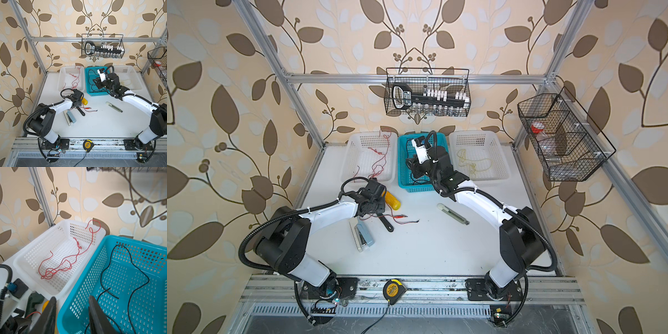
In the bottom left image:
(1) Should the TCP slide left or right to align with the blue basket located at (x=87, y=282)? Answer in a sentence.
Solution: For alignment with the blue basket located at (x=87, y=282), the direction of travel is right.
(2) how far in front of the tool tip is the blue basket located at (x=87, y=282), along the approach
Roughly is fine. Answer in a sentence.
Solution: The axial distance from the jaws to the blue basket located at (x=87, y=282) is 0.16 m.
